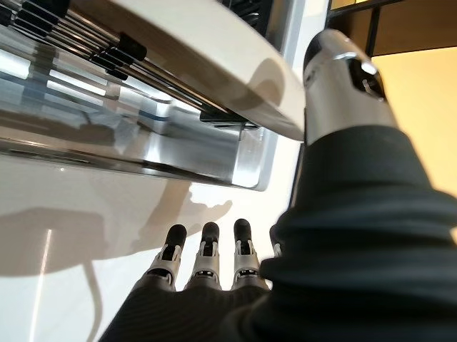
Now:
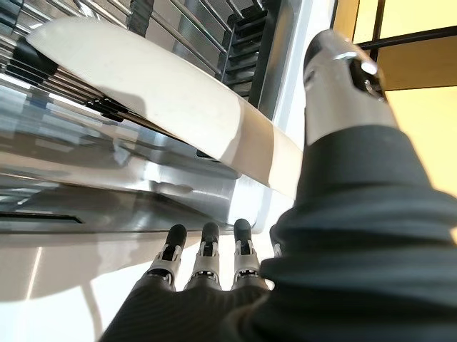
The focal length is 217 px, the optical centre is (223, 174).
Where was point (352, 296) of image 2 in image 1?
on the gripper
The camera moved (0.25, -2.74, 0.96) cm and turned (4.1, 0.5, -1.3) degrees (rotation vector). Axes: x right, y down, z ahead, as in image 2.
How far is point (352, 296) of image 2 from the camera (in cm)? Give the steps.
Match in image 1: it moves with the camera, so can't triangulate
Estimated depth ≈ 4.6 cm
